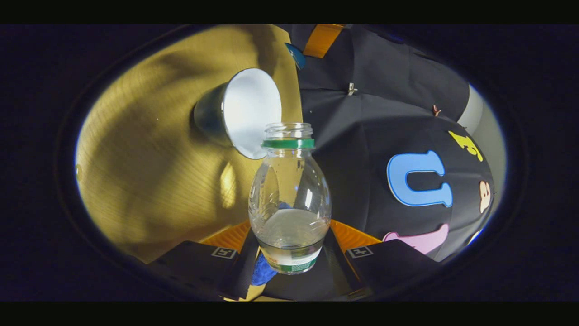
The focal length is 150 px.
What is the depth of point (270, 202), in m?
0.095
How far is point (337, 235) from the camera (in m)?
0.105
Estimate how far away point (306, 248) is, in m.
0.101
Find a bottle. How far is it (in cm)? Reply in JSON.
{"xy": [290, 202], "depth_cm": 9.3}
